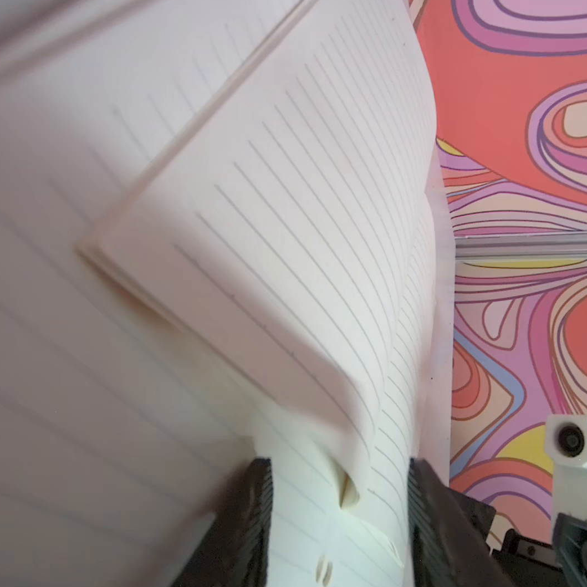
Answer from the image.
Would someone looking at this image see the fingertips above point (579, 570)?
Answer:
Yes.
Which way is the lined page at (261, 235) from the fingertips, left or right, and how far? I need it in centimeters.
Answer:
1.8 centimeters to the left.
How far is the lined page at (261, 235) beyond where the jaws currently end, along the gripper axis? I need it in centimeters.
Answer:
2.4 centimeters.
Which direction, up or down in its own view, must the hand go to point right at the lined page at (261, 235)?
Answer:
Up.
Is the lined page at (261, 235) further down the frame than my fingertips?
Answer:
No.
